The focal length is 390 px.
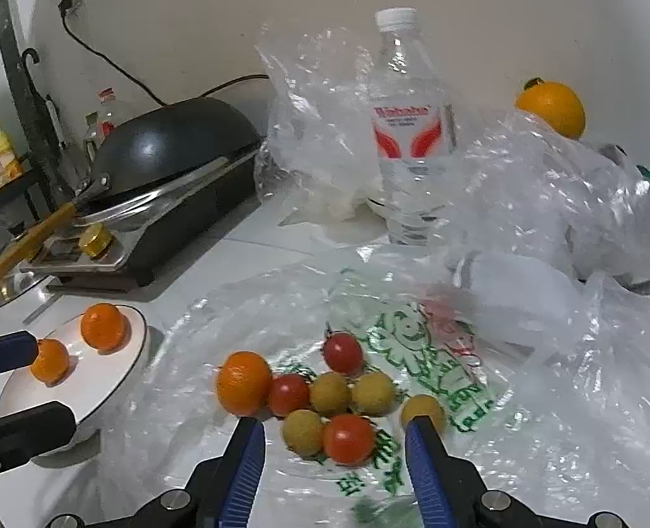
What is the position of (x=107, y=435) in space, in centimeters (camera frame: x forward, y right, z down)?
(23.7, -16.4, 12.1)

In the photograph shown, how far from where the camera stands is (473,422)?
195 mm

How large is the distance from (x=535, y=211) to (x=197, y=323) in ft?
0.727

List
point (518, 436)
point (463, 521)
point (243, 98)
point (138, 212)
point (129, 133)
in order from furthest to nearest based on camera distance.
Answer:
point (243, 98), point (129, 133), point (138, 212), point (518, 436), point (463, 521)

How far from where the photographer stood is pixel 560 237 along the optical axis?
0.203 metres

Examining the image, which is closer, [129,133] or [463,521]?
[463,521]

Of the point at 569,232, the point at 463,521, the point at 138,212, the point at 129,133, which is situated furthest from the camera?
the point at 129,133

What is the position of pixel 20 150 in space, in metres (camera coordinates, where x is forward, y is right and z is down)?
(0.911, -0.943, -0.399)

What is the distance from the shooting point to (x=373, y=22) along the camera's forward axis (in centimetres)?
53.6

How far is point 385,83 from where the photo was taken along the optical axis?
0.883ft

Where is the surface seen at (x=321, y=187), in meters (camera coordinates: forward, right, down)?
(0.434, -0.004, -0.087)

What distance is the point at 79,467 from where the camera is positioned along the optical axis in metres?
0.217

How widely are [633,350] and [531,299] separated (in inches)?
2.66

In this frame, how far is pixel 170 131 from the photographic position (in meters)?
0.522

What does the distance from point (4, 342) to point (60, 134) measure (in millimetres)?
1118

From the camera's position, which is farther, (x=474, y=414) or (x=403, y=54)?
(x=403, y=54)

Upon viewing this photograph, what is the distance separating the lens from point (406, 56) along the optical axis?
0.853 ft

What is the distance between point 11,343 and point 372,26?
2.026ft

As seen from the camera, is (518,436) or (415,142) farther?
(415,142)

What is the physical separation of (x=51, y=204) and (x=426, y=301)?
1.215m

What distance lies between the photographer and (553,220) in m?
0.201

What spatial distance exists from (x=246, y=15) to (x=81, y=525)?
0.760 meters

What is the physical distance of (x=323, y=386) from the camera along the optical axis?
0.730 feet
